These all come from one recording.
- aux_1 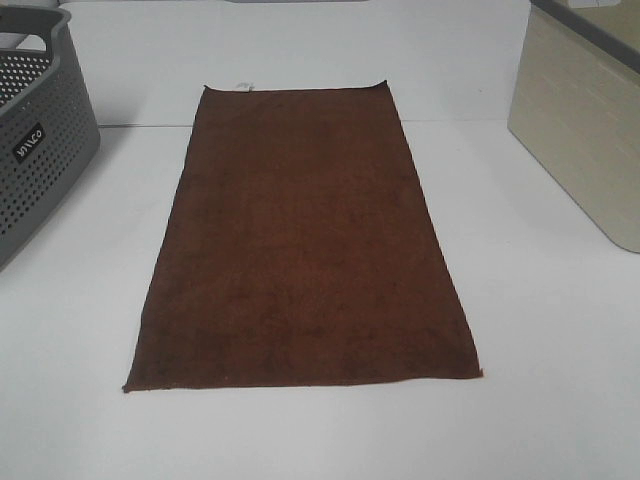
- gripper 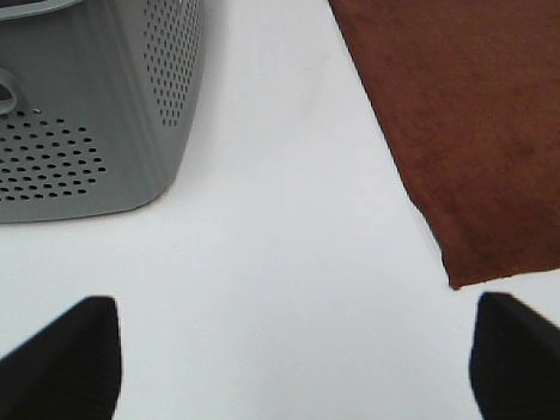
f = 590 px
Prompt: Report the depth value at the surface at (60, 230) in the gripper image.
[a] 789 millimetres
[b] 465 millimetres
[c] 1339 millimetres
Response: b

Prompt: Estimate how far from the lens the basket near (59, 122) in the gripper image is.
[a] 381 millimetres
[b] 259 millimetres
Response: a

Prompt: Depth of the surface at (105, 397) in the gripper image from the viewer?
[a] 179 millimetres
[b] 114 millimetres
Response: b

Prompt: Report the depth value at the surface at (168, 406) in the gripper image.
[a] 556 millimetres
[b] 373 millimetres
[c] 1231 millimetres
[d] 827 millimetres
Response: b

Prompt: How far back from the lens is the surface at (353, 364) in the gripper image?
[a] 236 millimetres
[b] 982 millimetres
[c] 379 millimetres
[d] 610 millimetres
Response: c

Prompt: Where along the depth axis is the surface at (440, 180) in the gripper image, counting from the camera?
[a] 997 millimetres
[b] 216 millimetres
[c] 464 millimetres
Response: c

